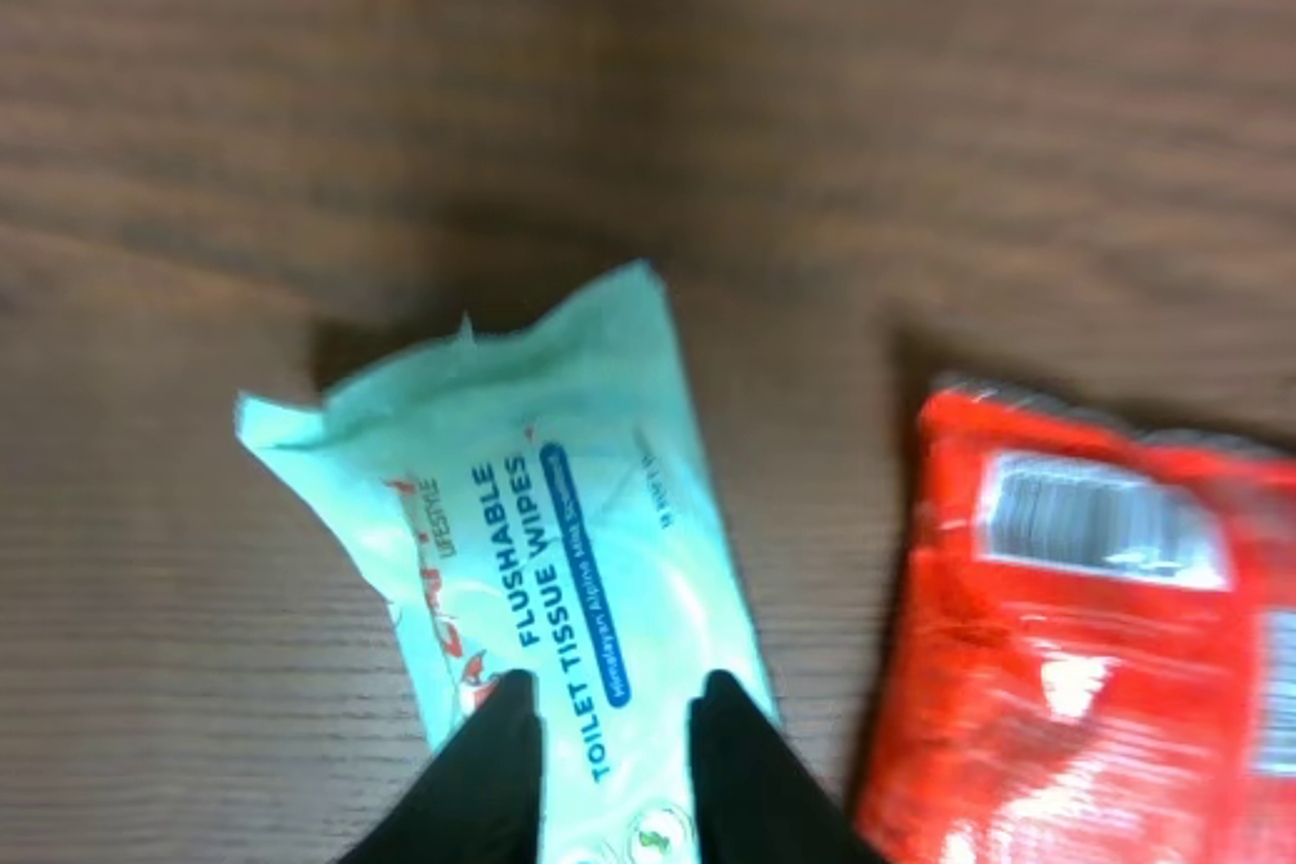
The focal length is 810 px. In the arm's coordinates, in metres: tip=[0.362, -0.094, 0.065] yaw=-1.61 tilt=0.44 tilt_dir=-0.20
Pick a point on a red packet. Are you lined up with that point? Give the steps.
Red packet: at (1142, 675)
Where the gripper would land: (575, 578)
Gap right in the image ≈ 0.103 m
Gap up in the image ≈ -0.012 m
Image right, in the arm's axes = (cos(yaw), sin(yaw)) = (cos(-1.61), sin(-1.61)) = (-0.039, -0.999)
Image up, in the arm's axes = (-sin(yaw), cos(yaw)) = (0.999, -0.039)
Move = gap right * image right + gap up * image up = 0.103 * (-0.039, -0.999) + (-0.012) * (0.999, -0.039) = (-0.016, -0.102) m
Goal = tip + move = (0.362, -0.094) + (-0.016, -0.102) = (0.346, -0.196) m
Length of the move = sqrt((-0.016)^2 + (-0.102)^2) = 0.103 m
Lined up (within 0.02 m)? 0.103 >= 0.02, so no
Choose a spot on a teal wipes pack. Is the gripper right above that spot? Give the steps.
Teal wipes pack: at (470, 493)
Where the gripper would land: (575, 578)
Gap right in the image ≈ -0.020 m
Gap up in the image ≈ 0.021 m
Image right, in the arm's axes = (cos(yaw), sin(yaw)) = (cos(-1.61), sin(-1.61)) = (-0.039, -0.999)
Image up, in the arm's axes = (-sin(yaw), cos(yaw)) = (0.999, -0.039)
Move = gap right * image right + gap up * image up = -0.020 * (-0.039, -0.999) + 0.021 * (0.999, -0.039) = (0.022, 0.019) m
Goal = tip + move = (0.362, -0.094) + (0.022, 0.019) = (0.384, -0.075) m
Length of the move = sqrt(0.022^2 + 0.019^2) = 0.029 m
Lined up (within 0.02 m)? 0.029 >= 0.02, so no
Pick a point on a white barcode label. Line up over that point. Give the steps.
White barcode label: at (1077, 515)
Where the gripper would land: (575, 578)
Gap right in the image ≈ 0.094 m
Gap up in the image ≈ 0.017 m
Image right, in the arm's axes = (cos(yaw), sin(yaw)) = (cos(-1.61), sin(-1.61)) = (-0.039, -0.999)
Image up, in the arm's axes = (-sin(yaw), cos(yaw)) = (0.999, -0.039)
Move = gap right * image right + gap up * image up = 0.094 * (-0.039, -0.999) + 0.017 * (0.999, -0.039) = (0.013, -0.095) m
Goal = tip + move = (0.362, -0.094) + (0.013, -0.095) = (0.375, -0.189) m
Length of the move = sqrt(0.013^2 + (-0.095)^2) = 0.096 m
Lined up before moving (within 0.02 m)? 0.096 >= 0.02, so no
